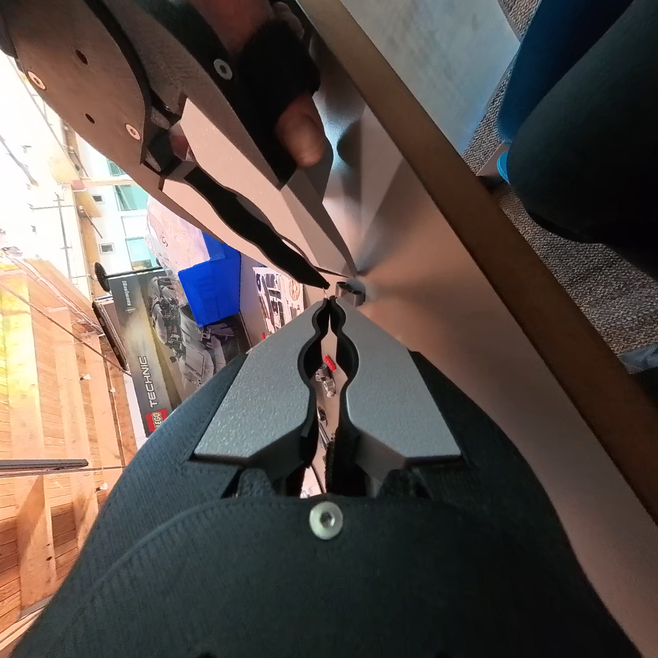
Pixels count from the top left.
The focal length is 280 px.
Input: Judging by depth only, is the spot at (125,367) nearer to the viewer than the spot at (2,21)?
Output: no
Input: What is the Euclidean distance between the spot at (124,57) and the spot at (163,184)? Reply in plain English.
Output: Going straight from the spot at (124,57) to the spot at (163,184) covers 5.9 centimetres.
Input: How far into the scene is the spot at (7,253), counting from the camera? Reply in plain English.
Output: The distance from the camera to the spot at (7,253) is 339.6 centimetres.
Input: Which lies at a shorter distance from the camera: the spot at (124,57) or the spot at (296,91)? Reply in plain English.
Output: Comparing the spot at (124,57) and the spot at (296,91), the smaller distance from the camera belongs to the spot at (124,57).
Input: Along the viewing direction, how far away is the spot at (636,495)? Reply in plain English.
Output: The range from the camera to the spot at (636,495) is 7.1 centimetres.
